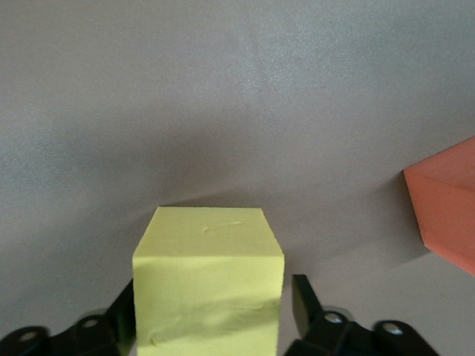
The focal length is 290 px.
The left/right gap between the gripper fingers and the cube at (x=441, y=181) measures 121 millimetres right.
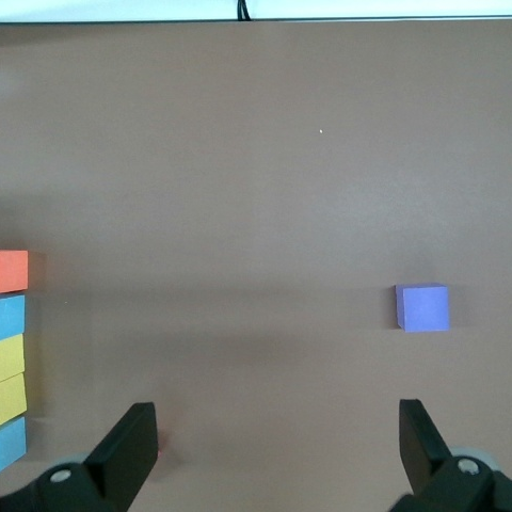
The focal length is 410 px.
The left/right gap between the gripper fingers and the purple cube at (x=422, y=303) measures 172 millimetres right.
